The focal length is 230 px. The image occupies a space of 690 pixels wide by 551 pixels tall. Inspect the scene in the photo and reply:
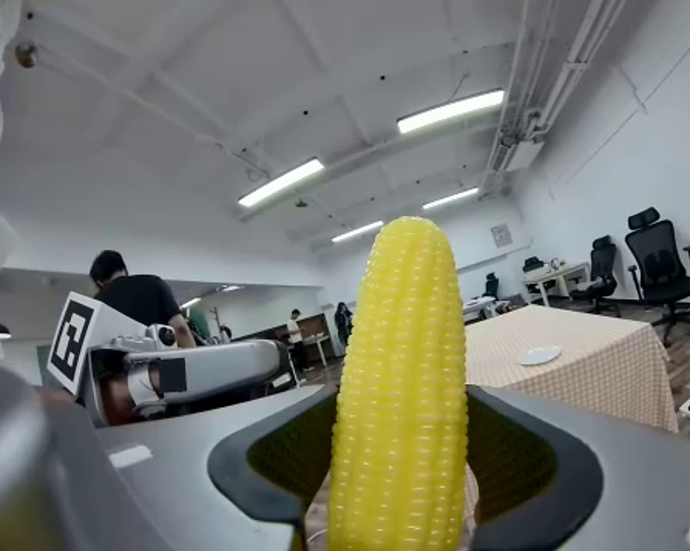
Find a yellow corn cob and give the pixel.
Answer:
(399, 403)

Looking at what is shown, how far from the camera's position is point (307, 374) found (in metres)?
5.248

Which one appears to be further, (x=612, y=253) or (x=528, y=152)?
(x=528, y=152)

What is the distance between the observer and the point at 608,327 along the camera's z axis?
1.550ft

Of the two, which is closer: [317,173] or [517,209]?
[317,173]

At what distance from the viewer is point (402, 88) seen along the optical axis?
2396mm

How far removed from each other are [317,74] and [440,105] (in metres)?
1.399

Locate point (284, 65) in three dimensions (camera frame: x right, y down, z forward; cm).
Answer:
(-74.8, -215.0, 196.1)

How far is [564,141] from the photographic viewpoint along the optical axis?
2.164 meters

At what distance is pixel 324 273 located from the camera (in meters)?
6.477

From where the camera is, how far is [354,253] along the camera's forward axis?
6.180 m

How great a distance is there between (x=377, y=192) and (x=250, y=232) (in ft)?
8.578

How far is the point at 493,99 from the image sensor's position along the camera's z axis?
172.5 cm

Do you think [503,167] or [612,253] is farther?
[503,167]

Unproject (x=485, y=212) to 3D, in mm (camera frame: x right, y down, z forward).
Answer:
(3529, -1640, 5077)

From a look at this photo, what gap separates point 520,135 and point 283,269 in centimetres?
505.9

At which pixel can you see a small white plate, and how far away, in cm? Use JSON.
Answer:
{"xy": [539, 354], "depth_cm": 59.3}

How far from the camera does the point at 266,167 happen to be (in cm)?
344.3

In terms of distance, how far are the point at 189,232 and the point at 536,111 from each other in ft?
16.916
